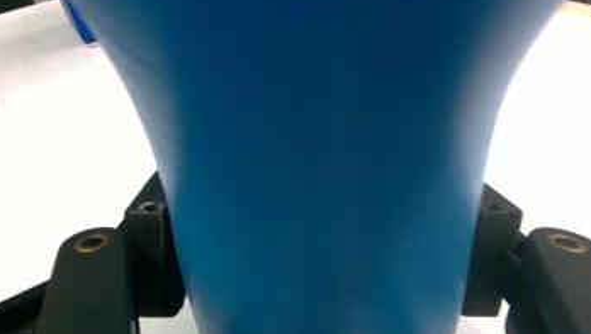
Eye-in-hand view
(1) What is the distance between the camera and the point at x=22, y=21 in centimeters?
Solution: In camera coordinates, the point at x=22, y=21 has a depth of 43.2 cm.
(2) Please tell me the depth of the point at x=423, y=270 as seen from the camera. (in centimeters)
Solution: The point at x=423, y=270 lies at roughly 6.2 cm from the camera.
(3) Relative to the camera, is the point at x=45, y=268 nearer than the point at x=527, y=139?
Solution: yes
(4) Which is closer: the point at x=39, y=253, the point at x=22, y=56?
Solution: Of the point at x=39, y=253 and the point at x=22, y=56, nearest the camera position is the point at x=39, y=253.
